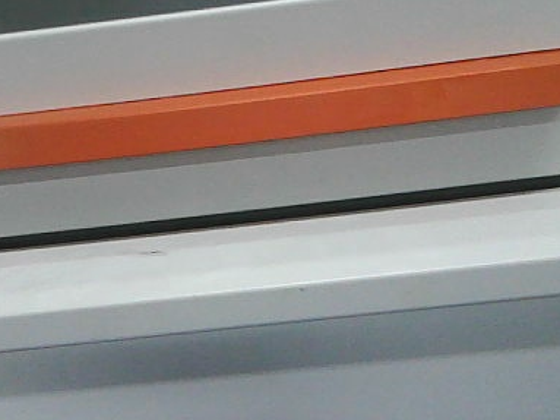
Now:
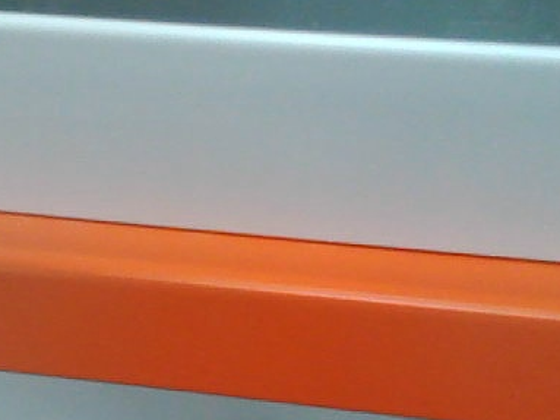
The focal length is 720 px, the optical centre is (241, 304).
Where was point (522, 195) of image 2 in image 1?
[216, 55]
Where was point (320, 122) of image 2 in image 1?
[127, 38]
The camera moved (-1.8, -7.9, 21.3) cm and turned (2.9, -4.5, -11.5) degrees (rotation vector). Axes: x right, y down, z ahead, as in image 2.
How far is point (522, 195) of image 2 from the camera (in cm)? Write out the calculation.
In image 1: (216, 55)
Lens distortion: small
Corrected for the turn = (216, 55) rotated by (-2.9, 4.5, 11.5) degrees = (318, 100)
Shift in x = 318 - 522 = -204 px
Pixels from centre = 318 - 241 = 77 px
Depth = (focal length · move right - pixels from centre · move ahead) / shift = (720 · (-1.8) - 77 · 21.3) / (-204) = (-1296 - 1640.1) / (-204) = -2936.1 / (-204) = 14.4 cm
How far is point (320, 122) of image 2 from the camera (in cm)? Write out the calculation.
In image 1: (127, 38)
Lens distortion: small
Corrected for the turn = (127, 38) rotated by (-2.9, 4.5, 11.5) degrees = (236, 69)
Shift in x = 236 - 320 = -84 px
Pixels from centre = 236 - 241 = -5 px
Depth = (focal length · move right - pixels from centre · move ahead) / shift = (720 · (-1.8) - (-5) · 21.3) / (-84) = (-1296 - (-106.5)) / (-84) = -1189.5 / (-84) = 14.2 cm
